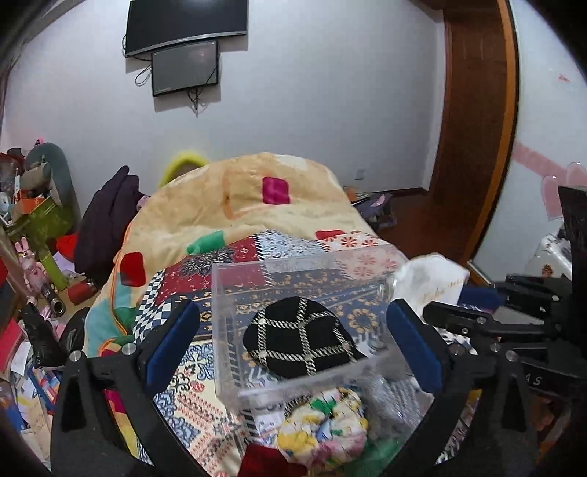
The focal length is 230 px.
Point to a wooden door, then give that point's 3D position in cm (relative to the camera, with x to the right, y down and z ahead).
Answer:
(473, 128), at (148.9, -89.5, 125.5)

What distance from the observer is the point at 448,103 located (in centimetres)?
141.7

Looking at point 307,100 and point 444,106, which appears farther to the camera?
point 444,106

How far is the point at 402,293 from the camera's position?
0.635 ft

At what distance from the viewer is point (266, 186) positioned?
0.649 m

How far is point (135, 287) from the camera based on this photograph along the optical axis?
1.469ft

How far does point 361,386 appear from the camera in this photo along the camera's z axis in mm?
180

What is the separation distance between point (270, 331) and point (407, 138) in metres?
2.019

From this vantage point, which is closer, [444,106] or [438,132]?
[444,106]

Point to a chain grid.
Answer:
[301,341]

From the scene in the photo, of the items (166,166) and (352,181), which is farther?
(352,181)

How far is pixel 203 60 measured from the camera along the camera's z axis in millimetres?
881

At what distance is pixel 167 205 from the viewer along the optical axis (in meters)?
0.598

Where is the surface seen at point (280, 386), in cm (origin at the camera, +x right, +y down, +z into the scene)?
(-1.0, 11.4, 14.4)

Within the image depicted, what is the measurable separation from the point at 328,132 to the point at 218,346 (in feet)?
5.137

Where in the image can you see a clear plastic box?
(235, 294)

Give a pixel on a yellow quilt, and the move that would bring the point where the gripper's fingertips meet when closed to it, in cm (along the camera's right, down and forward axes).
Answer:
(239, 198), offset (-15.5, -14.3, 48.7)

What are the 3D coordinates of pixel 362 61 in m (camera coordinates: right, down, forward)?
(0.490, -1.256, 1.191)

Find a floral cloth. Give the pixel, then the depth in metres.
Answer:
[323, 429], 0.148 metres

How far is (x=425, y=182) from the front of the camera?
6.587ft

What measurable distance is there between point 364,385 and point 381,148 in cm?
184.6

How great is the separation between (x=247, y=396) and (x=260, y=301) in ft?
0.570
